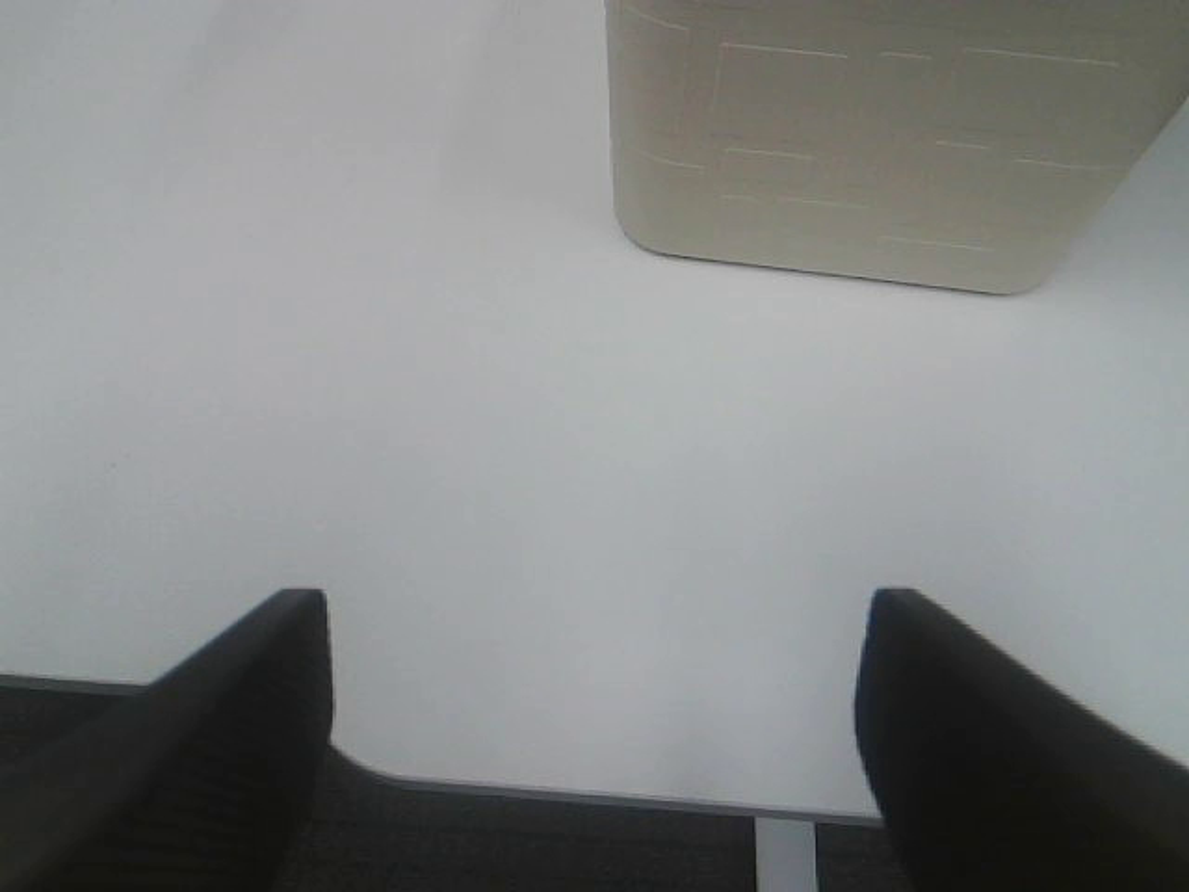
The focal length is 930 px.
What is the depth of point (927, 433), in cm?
40.3
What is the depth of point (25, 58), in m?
0.55
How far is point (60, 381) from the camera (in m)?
0.41
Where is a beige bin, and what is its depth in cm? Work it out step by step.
Pixel: (901, 140)
Edges: (614, 146), (1147, 146)
Size in the image = 1147 − 614 = 533 px
Real size ≈ 20.4 cm
Distance from the camera = focal length × real size / size in the image = 930 × 20.4 / 533 = 35.6 cm
